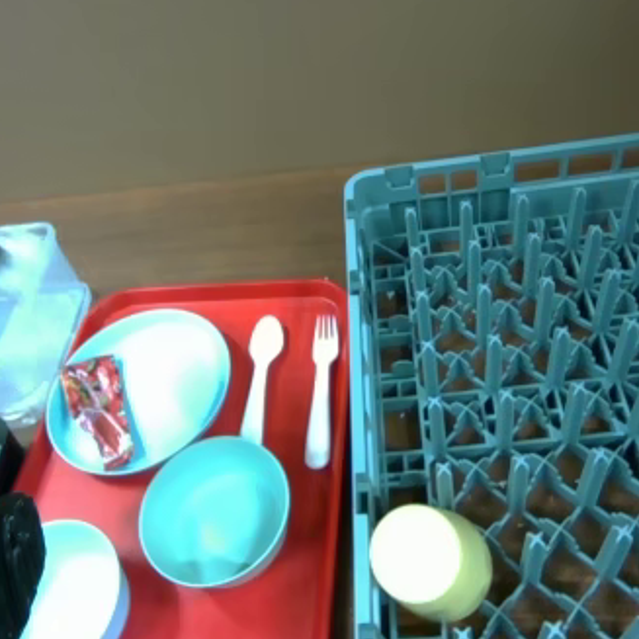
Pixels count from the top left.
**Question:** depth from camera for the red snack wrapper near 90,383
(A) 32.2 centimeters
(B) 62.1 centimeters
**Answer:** B

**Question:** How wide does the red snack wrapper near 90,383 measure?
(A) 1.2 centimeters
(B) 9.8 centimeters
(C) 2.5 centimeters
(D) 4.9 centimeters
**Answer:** D

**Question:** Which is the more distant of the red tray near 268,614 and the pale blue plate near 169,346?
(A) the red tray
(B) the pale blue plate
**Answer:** B

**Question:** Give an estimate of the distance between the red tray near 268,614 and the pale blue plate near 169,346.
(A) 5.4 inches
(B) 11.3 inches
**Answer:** B

